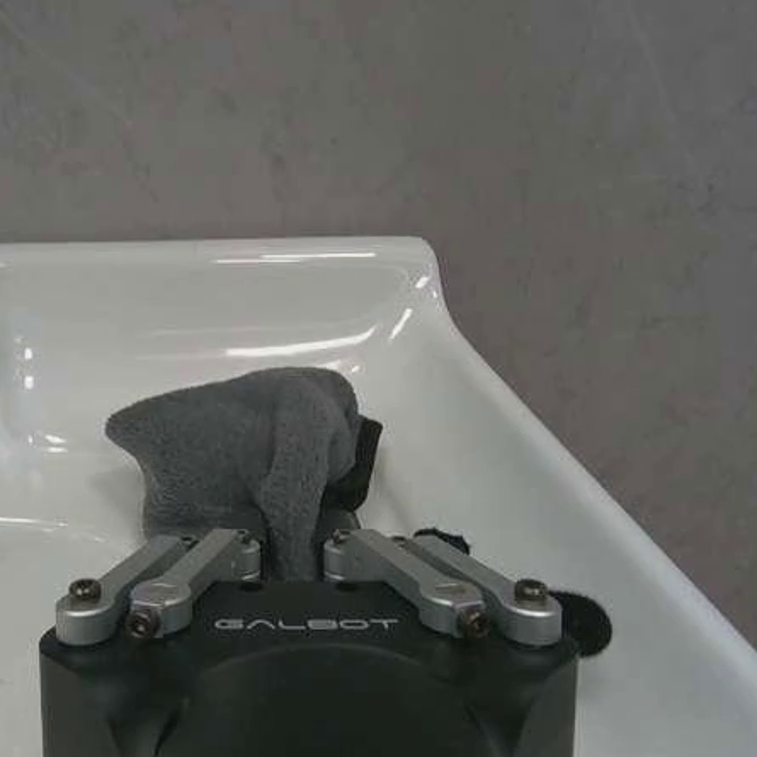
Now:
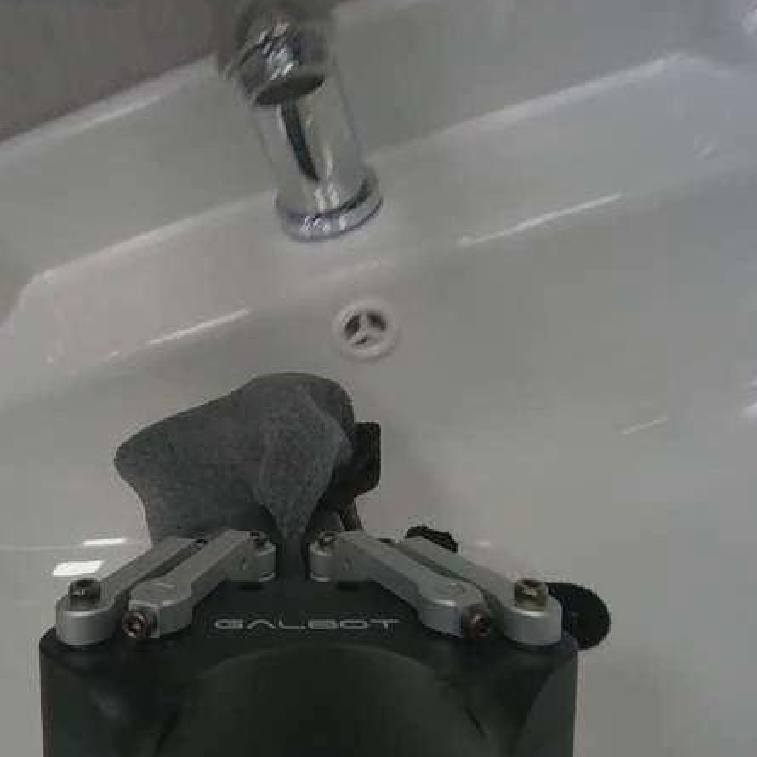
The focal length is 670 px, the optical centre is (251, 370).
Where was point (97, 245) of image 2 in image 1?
out of view
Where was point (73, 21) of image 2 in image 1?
out of view
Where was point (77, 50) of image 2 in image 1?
out of view
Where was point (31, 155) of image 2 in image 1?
out of view
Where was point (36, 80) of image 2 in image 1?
out of view
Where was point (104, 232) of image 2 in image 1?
out of view
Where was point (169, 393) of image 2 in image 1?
out of view
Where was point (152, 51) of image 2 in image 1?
out of view
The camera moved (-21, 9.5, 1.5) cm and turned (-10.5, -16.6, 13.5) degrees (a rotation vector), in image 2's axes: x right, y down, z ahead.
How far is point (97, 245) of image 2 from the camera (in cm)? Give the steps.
In image 1: out of view, so can't triangulate
Depth by eye ≈ 36.3 cm
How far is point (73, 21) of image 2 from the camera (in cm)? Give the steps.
In image 1: out of view, so can't triangulate
Depth by eye ≈ 32.1 cm
